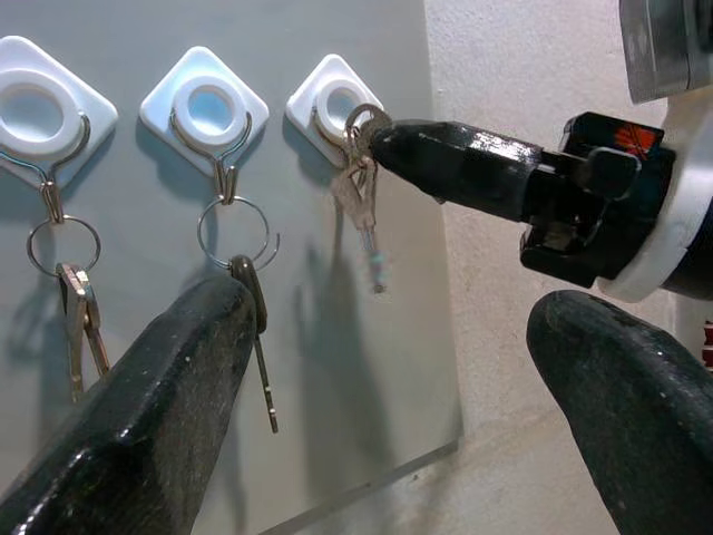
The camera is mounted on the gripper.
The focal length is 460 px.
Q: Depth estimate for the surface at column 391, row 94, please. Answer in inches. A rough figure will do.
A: The camera is 9 in from the surface at column 391, row 94.
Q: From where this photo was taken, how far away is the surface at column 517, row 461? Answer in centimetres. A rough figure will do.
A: 31 cm or so.
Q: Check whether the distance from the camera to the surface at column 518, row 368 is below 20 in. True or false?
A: true
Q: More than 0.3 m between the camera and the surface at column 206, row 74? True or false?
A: false
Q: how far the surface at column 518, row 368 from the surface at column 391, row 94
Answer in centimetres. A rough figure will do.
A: Roughly 20 cm.
